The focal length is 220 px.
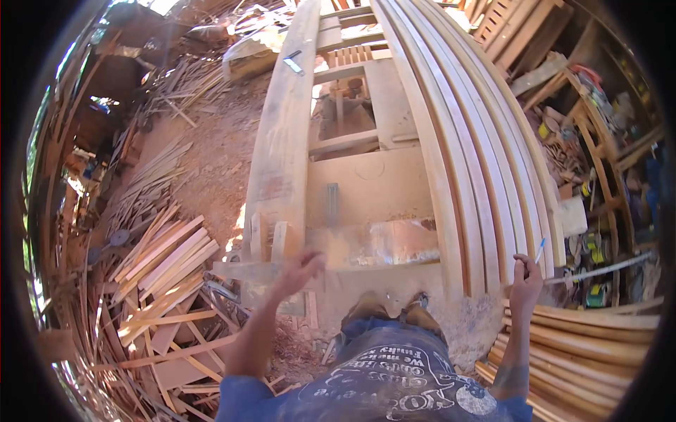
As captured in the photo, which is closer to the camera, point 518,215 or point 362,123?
point 518,215

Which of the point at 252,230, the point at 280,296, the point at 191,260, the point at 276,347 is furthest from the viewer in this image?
the point at 191,260

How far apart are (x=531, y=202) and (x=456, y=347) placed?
1162 millimetres

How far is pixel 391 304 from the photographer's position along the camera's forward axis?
1.333m

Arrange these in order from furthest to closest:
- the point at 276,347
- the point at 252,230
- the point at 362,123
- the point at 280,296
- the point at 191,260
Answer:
the point at 191,260
the point at 276,347
the point at 362,123
the point at 252,230
the point at 280,296

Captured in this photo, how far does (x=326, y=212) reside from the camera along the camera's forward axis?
65.1 centimetres

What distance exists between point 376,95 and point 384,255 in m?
0.604

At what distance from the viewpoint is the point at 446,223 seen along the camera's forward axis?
47.1cm

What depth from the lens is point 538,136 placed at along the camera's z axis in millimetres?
1241

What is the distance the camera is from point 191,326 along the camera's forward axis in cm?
127.4

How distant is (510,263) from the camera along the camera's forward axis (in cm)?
39.5

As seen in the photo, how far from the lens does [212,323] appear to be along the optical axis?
140.1 cm

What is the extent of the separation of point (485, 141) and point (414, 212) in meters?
0.298

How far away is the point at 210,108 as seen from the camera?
2.291 metres

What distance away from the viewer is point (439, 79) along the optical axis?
21.94 inches

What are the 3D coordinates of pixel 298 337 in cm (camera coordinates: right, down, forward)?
(-32.3, 84.9, 134.4)

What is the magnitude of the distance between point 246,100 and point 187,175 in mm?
1160

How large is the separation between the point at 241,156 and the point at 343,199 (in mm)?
1709

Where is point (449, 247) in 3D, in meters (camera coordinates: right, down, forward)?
(0.244, 0.068, 0.455)

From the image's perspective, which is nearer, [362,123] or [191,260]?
[362,123]

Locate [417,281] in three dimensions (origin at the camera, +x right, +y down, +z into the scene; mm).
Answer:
(468, 406, 1285)

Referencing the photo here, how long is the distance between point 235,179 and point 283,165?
4.602ft

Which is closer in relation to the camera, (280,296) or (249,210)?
(280,296)
